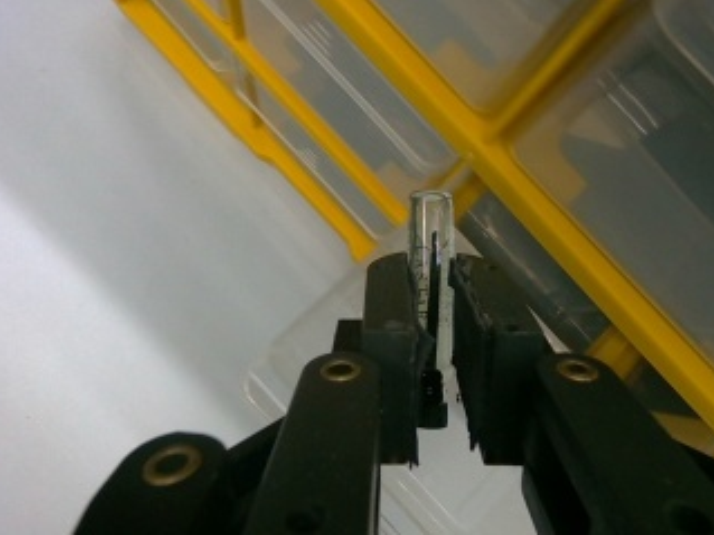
**Find the depth of the spot at pixel (177, 395). A rough figure will do.**
320 millimetres

**Find the depth of the spot at pixel (399, 415). A rough figure will do.**
77 millimetres

**Find the depth of the spot at pixel (632, 209). A rough figure will do.**
124 millimetres

**Find the depth of the spot at pixel (276, 267). A rough figure will do.**
339 millimetres

**Find the depth of the spot at pixel (258, 36). A rough figure will do.**
217 millimetres

**Find the depth of the spot at pixel (106, 184). A rough figure will do.**
336 millimetres

**how far is the spot at pixel (672, 318) from the spot at pixel (258, 36) in real life
A rough figure will do.**
196 millimetres

